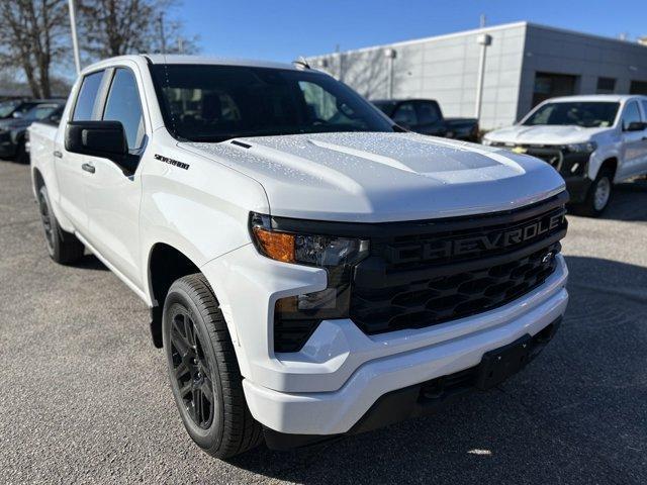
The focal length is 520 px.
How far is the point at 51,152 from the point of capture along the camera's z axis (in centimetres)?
465

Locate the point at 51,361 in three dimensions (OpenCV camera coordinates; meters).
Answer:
(-1.74, 0.76, 3.33)

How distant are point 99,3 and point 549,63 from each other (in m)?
22.2

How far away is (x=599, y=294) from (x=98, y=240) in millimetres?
4079

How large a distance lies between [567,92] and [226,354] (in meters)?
30.7

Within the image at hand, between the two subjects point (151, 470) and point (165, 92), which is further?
point (165, 92)

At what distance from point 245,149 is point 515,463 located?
194cm

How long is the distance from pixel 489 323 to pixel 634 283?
135 inches

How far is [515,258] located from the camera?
2166mm

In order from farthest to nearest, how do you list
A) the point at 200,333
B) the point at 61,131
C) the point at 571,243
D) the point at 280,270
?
the point at 571,243 → the point at 61,131 → the point at 200,333 → the point at 280,270

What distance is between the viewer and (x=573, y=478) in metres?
2.33

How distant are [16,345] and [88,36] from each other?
27.2 metres

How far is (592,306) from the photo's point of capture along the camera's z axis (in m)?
4.25

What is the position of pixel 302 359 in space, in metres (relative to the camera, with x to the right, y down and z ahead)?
(-0.07, 0.41, 1.82)

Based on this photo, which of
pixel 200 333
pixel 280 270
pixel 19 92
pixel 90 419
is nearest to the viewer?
pixel 280 270

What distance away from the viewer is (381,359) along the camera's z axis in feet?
6.17

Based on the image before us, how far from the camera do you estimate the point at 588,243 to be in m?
6.16

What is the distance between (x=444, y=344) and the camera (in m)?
2.02

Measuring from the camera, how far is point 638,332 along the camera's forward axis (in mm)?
3764

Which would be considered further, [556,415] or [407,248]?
[556,415]

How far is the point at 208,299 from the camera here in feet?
7.00

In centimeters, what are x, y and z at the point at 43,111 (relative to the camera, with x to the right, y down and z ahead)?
(-737, -345, 1376)

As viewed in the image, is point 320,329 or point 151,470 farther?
point 151,470
